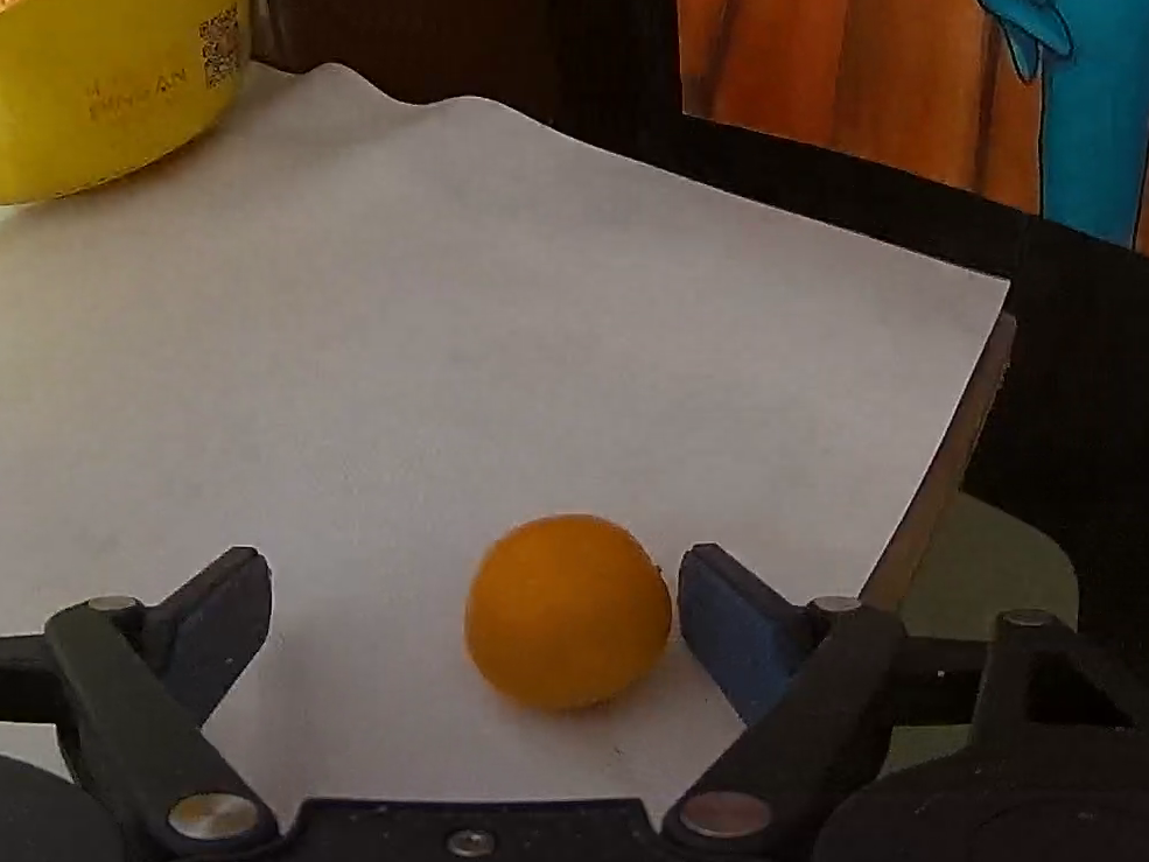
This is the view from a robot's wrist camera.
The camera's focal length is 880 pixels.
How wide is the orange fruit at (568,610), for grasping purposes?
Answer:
To grasp the orange fruit at (568,610), the gripper must open about 1.4 inches.
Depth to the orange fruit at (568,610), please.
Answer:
The distance between the lens and the orange fruit at (568,610) is 5.3 inches.
